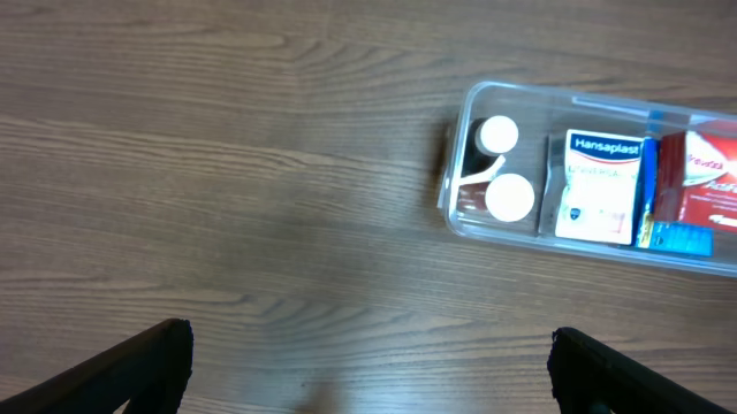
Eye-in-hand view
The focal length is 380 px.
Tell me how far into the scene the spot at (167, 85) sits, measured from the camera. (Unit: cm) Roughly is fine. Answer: ~40 cm
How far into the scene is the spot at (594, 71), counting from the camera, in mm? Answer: ~411 mm
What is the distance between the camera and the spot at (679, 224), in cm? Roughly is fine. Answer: ~37 cm
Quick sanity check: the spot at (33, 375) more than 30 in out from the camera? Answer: no
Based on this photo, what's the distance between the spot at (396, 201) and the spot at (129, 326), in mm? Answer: ~322 mm
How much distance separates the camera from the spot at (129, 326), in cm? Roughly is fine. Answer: ~41 cm
